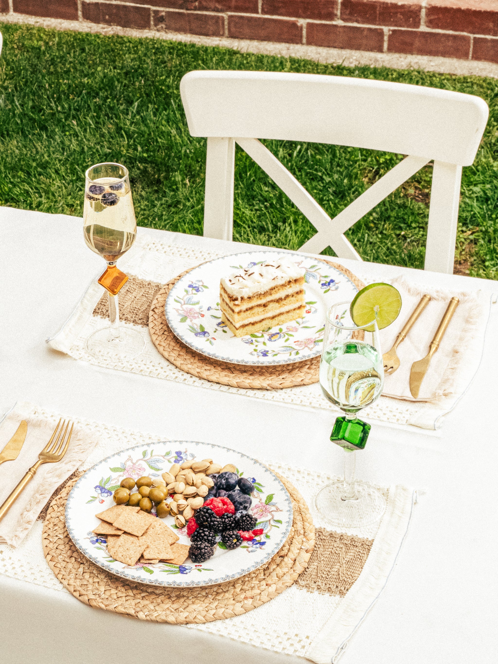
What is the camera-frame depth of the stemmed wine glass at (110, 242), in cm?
181.1
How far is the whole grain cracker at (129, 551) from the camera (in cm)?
154.8
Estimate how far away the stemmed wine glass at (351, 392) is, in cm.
159.5
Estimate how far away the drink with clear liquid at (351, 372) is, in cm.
159.3
